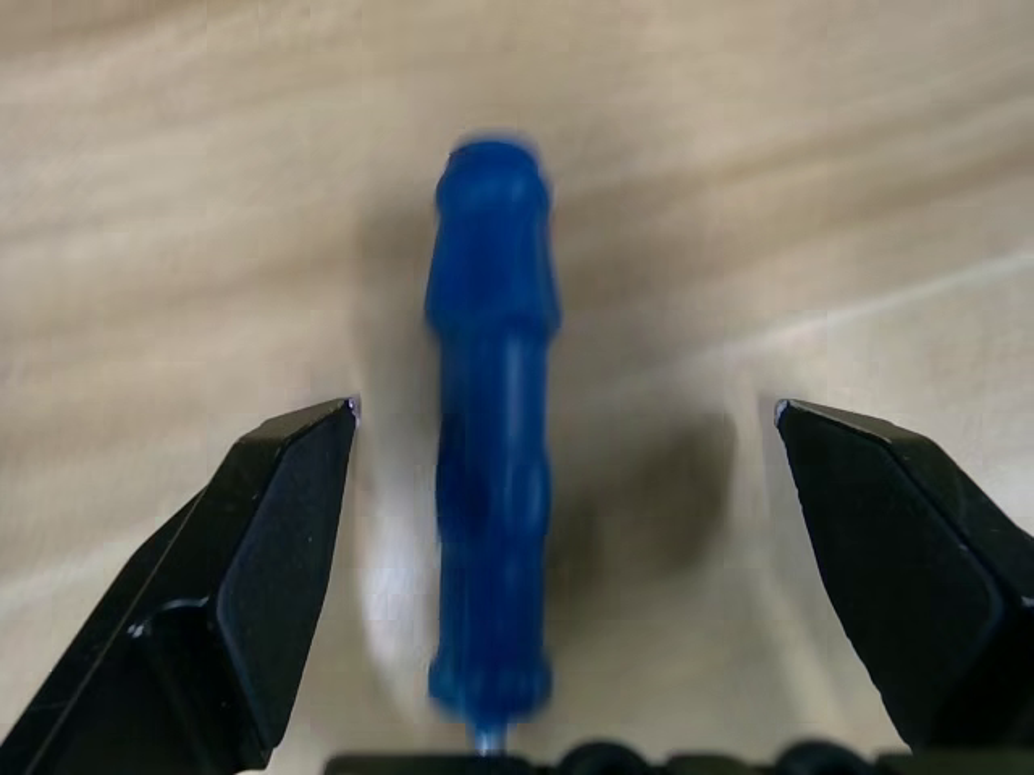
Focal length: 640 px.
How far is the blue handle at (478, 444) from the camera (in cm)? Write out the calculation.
Physical span: about 1.6 cm
Opposite edges: (440, 444), (545, 444)
Apparent span = 545 - 440 = 105 px
Distance from the camera = focal length * physical span / apparent span = 640 * 1.6 / 105 = 9.8 cm
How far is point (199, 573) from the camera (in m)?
0.061
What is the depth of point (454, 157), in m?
0.103
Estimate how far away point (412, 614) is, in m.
0.106
